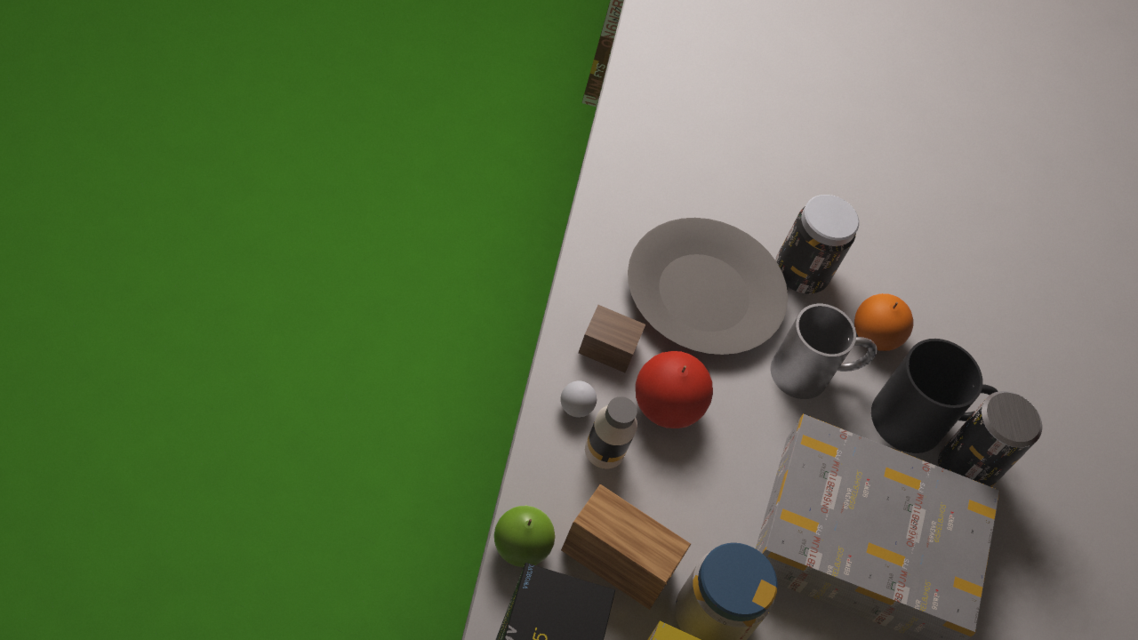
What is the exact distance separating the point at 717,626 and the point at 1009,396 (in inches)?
15.91

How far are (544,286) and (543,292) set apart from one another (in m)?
0.01

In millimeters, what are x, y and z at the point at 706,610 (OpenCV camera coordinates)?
(129, 272, 1303)

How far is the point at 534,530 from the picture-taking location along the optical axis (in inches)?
52.77

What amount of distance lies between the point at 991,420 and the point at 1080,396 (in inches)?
9.88

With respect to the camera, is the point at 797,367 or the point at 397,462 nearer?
the point at 797,367

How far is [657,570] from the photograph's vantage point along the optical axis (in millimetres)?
1325

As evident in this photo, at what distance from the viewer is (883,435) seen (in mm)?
1532

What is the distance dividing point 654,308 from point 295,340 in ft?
3.83

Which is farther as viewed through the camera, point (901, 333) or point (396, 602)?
point (396, 602)

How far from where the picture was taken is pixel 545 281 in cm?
273.6

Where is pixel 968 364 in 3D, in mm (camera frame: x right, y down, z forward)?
(429, 47, 1493)

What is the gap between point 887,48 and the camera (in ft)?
6.16

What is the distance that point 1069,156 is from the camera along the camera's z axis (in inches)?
72.02

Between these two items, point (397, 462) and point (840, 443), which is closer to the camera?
point (840, 443)

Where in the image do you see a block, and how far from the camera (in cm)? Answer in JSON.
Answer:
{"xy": [611, 339], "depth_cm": 149.5}

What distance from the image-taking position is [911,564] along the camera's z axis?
1390mm

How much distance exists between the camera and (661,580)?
1320mm

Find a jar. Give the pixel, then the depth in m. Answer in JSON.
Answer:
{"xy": [817, 244], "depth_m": 1.547}
